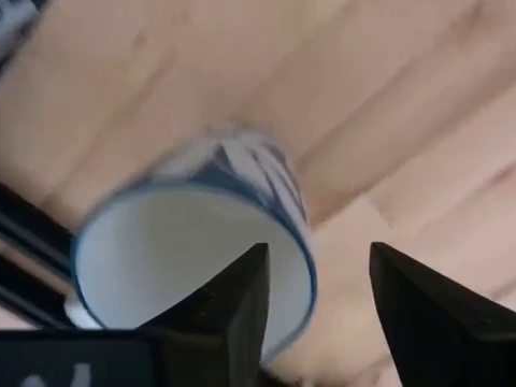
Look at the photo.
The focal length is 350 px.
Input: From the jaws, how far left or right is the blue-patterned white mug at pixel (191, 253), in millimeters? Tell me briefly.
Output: Measured left/right from the fingertips, the blue-patterned white mug at pixel (191, 253) sits 42 mm left.
